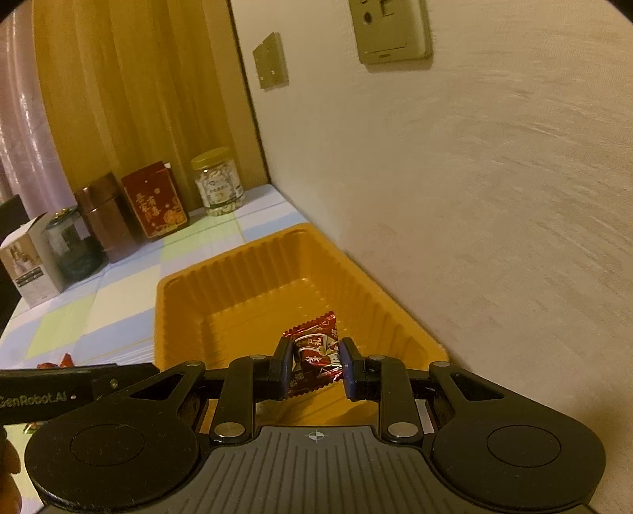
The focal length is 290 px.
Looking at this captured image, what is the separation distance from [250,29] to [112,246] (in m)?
0.549

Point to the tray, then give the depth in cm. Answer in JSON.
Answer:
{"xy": [158, 316], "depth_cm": 28.2}

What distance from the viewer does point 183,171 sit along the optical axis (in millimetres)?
641

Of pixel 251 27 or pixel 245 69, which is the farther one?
pixel 245 69

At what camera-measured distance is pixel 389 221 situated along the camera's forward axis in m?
0.276

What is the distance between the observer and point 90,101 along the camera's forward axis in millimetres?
450

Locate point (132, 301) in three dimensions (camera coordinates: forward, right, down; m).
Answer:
(0.437, -0.310, 0.048)

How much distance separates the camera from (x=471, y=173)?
0.157 metres

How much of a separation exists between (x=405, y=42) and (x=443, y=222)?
13.3 cm

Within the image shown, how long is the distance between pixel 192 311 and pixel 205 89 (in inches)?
20.87

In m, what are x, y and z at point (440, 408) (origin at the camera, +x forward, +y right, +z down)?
(0.069, 0.034, 0.036)

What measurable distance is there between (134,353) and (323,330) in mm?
321

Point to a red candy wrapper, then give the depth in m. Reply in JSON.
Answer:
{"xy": [315, 348], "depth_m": 0.138}

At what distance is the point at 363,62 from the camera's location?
0.639 ft

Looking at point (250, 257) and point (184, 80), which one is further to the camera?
point (184, 80)

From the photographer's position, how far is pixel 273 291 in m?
0.382

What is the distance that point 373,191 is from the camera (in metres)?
0.283

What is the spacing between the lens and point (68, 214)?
0.492 metres

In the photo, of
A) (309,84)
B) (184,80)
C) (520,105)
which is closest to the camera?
(520,105)
